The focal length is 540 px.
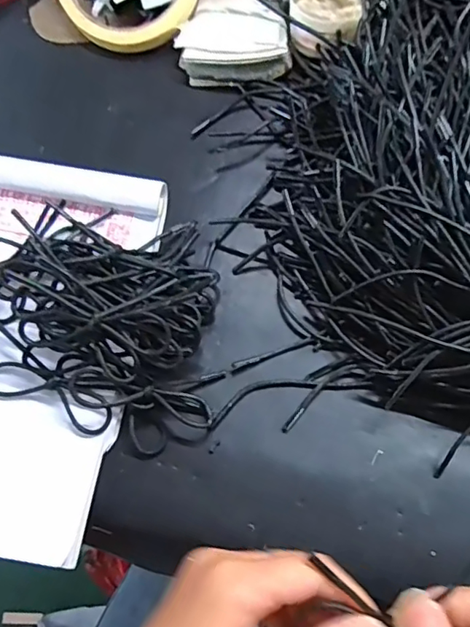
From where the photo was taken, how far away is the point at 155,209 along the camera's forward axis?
335 mm

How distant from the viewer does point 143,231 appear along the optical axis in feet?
1.108

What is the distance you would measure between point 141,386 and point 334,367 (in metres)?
0.108

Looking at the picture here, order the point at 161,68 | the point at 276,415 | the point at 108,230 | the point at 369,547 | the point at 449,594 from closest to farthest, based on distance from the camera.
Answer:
the point at 449,594 < the point at 369,547 < the point at 276,415 < the point at 108,230 < the point at 161,68

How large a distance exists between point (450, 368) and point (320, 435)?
7.8cm

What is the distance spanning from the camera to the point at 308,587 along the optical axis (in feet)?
0.641

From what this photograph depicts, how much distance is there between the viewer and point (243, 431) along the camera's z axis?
0.294m

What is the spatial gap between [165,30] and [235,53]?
50mm

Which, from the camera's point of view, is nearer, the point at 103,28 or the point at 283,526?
the point at 283,526

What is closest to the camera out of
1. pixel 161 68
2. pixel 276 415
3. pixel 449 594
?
pixel 449 594

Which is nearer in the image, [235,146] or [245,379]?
[245,379]

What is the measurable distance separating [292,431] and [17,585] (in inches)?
38.50

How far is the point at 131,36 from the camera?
387 mm

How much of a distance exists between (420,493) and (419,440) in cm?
3.0

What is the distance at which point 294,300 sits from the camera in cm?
32.7

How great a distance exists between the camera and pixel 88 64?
395 mm

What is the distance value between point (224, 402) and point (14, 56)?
0.273 meters

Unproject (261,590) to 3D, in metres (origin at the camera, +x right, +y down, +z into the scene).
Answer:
(0.010, 0.104, 0.191)

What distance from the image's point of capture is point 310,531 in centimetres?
27.0

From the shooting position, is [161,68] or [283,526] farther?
[161,68]

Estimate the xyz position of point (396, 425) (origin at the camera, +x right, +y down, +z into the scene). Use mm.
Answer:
(91, 63, 294)

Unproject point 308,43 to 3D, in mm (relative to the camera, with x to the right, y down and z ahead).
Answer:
(49, -171, 377)

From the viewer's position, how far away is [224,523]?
277 mm
